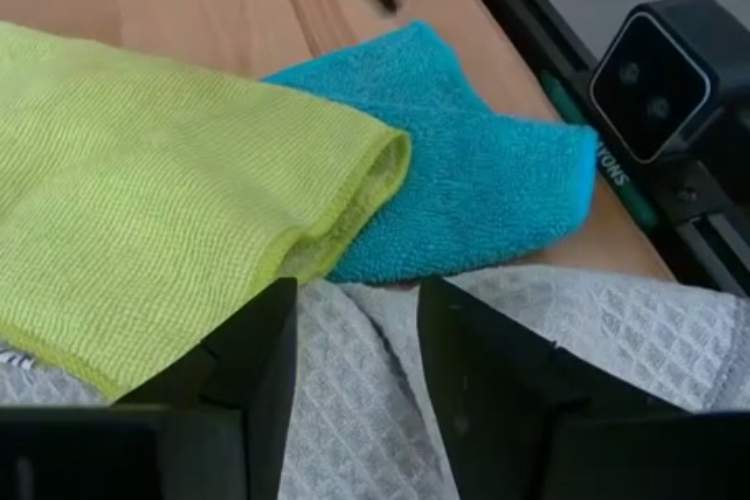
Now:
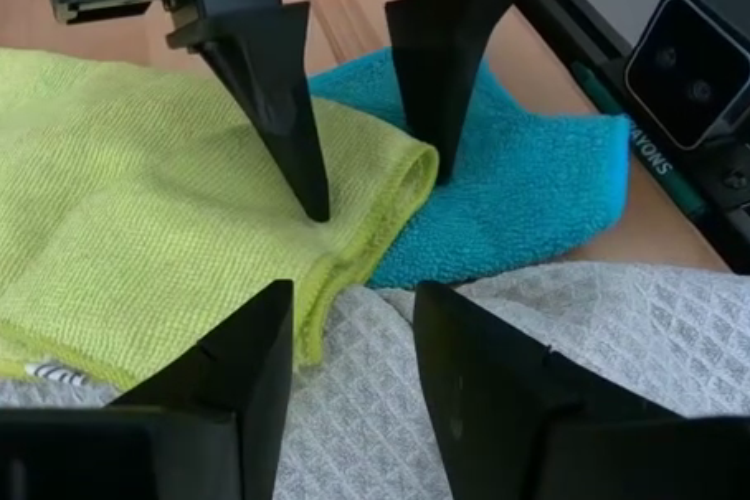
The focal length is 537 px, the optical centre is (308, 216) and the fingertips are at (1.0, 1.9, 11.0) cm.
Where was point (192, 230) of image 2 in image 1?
[156, 216]
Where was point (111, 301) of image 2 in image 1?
[69, 284]
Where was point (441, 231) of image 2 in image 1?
[408, 227]
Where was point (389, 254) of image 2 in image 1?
[354, 247]
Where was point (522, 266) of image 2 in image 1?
[484, 266]
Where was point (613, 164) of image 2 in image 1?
[581, 172]
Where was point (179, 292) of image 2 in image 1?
[140, 280]
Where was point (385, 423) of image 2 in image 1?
[340, 417]
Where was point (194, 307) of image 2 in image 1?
[154, 296]
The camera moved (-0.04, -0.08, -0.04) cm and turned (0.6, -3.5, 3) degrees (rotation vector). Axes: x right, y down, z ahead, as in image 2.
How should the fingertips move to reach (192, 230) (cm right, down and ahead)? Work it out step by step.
In image 1: (156, 216)
Lens distortion: small
Without the rotation = (156, 216) rotated by (-0.6, 3.5, -3) degrees = (191, 229)
Shift in x = 191 - 192 = -1 px, too small to triangulate
Estimated depth ≈ 15.6 cm
Right of the camera = (x - centre x) * depth / focal length = (192 - 308) * 15.6 / 537 = -3.4 cm
Down from the camera = (y - centre y) * depth / focal length = (230 - 216) * 15.6 / 537 = 0.4 cm
Offset = (right, down, depth) - fingertips = (-3.4, 0.4, 15.6) - (1.0, 1.9, 11.0) = (-4.4, -1.5, 4.6) cm
If I closed now, would that point be between the fingertips? no
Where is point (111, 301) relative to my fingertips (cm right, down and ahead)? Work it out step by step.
In image 1: (69, 284)
Lens distortion: small
Without the rotation = (69, 284) rotated by (-0.6, 3.5, -3) degrees = (111, 299)
Shift in y = 299 - 301 = -2 px, too small to triangulate
Estimated depth ≈ 14.9 cm
Right of the camera = (x - centre x) * depth / focal length = (111 - 308) * 14.9 / 537 = -5.5 cm
Down from the camera = (y - centre y) * depth / focal length = (301 - 216) * 14.9 / 537 = 2.4 cm
Offset = (right, down, depth) - fingertips = (-5.5, 2.4, 14.9) - (1.0, 1.9, 11.0) = (-6.5, 0.5, 3.9) cm
If I closed now, would that point be between the fingertips? no
